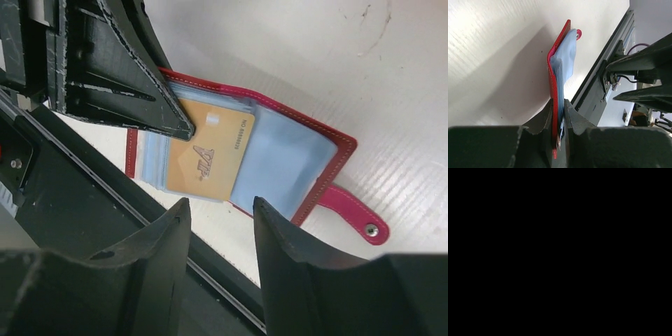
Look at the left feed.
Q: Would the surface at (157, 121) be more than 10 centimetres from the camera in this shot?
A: yes
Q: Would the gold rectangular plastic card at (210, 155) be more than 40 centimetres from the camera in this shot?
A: no
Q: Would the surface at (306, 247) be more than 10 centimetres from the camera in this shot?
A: no
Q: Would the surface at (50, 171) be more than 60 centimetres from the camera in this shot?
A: no
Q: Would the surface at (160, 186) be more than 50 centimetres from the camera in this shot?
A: no
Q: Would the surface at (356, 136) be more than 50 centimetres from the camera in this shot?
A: no
